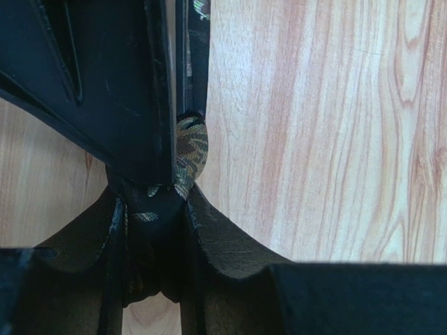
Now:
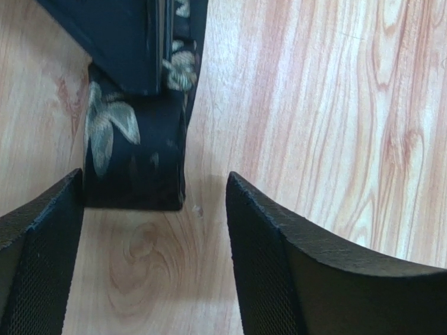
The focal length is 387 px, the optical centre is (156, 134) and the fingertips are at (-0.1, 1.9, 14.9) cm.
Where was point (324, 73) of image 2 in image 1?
[343, 93]
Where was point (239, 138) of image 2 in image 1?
[256, 164]
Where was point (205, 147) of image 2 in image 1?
[221, 175]
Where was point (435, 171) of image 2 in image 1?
out of view
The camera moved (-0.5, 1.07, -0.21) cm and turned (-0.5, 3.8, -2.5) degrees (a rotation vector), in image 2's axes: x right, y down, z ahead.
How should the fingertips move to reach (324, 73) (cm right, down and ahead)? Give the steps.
Same point in image 1: (343, 93)
Lens distortion: small
With the camera's turn undone = (343, 93) rotated by (0.5, -3.8, 2.5) degrees = (314, 98)
Disparity in y = 98 - 73 = 25 px
Pixels from centre = 98 - 134 = -36 px
Depth = (focal length × move down - pixels from centre × move ahead) / disparity = (387 × 1.07 - (-36) × (-0.21)) / 25 = (414.09 - 7.56) / 25 = 406.53 / 25 = 16.3 cm
Right of the camera = (x - centre x) × depth / focal length = (324 - 156) × 16.3 / 387 = 7.1 cm
Down from the camera = (y - centre y) × depth / focal length = (73 - 134) × 16.3 / 387 = -2.6 cm
From the fingertips = (right, down, depth) - fingertips = (7.1, -2.6, 16.3) - (-0.1, 1.9, 14.9) = (7.2, -4.5, 1.4) cm
Between the fingers? no
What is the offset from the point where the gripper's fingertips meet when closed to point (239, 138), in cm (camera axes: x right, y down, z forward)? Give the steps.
Same point in image 1: (256, 164)
Lens distortion: small
With the camera's turn undone = (256, 164) rotated by (0.5, -3.8, 2.5) degrees = (228, 164)
Disparity in y = 164 - 138 = 26 px
Pixels from centre = 164 - 134 = 30 px
Depth = (focal length × move down - pixels from centre × move ahead) / disparity = (387 × 1.07 - 30 × (-0.21)) / 26 = (414.09 - (-6.3)) / 26 = 420.39 / 26 = 16.2 cm
Right of the camera = (x - centre x) × depth / focal length = (239 - 156) × 16.2 / 387 = 3.5 cm
Down from the camera = (y - centre y) × depth / focal length = (138 - 134) × 16.2 / 387 = 0.2 cm
From the fingertips = (right, down, depth) - fingertips = (3.5, 0.2, 16.2) - (-0.1, 1.9, 14.9) = (3.6, -1.7, 1.3) cm
Between the fingers? no
